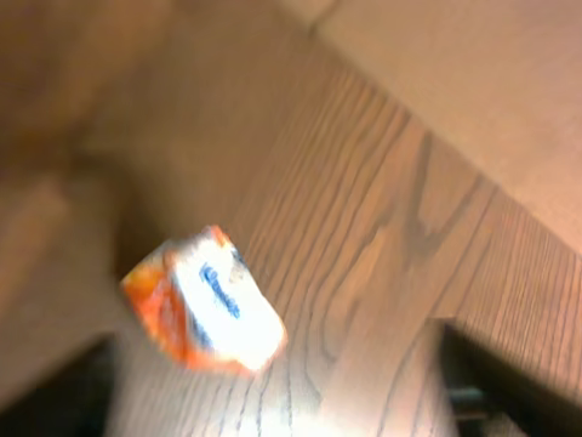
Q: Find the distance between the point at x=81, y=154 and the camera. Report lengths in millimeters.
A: Somewhere near 198 mm.
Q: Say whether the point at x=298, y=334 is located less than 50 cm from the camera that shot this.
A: Yes.
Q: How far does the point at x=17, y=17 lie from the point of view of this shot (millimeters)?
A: It's 191 mm away.
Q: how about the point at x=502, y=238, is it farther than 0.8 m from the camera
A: No.
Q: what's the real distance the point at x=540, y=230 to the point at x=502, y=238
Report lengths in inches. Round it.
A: Roughly 2 in in a straight line.
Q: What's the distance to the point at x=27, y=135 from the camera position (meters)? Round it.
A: It's roughly 0.19 m from the lens.
